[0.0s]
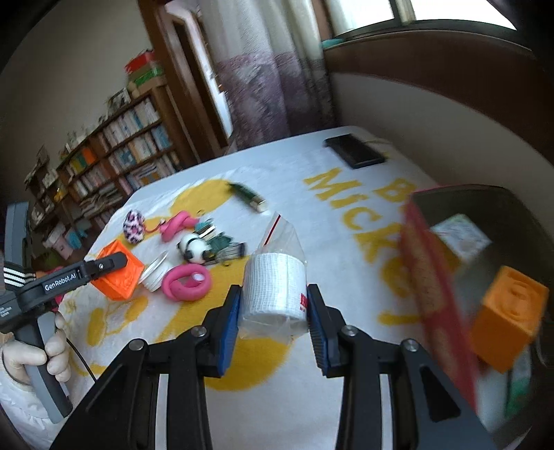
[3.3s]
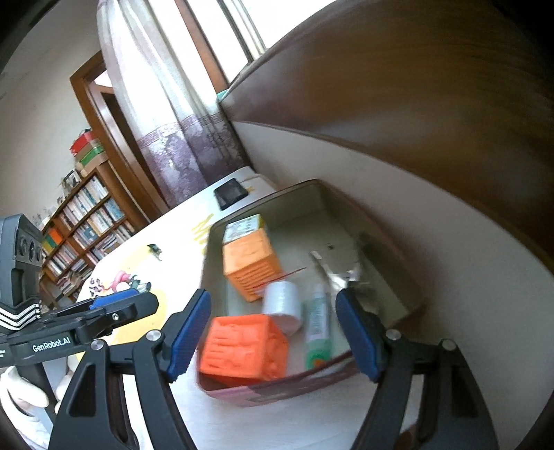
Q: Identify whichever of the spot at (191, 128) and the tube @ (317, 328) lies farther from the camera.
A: The spot at (191, 128), I'd say.
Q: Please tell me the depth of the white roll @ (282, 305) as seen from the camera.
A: It's about 18.1 centimeters away.
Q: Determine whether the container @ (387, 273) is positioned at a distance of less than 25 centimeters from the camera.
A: yes
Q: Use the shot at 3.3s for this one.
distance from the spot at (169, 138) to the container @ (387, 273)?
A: It comes to 92.6 centimeters.
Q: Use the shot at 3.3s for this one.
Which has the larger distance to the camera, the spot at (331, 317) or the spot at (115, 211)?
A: The spot at (115, 211) is the more distant one.
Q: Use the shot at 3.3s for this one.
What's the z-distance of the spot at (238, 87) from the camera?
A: Maybe 37.7 centimeters.
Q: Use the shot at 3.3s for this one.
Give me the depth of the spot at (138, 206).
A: The depth is 168.9 centimeters.
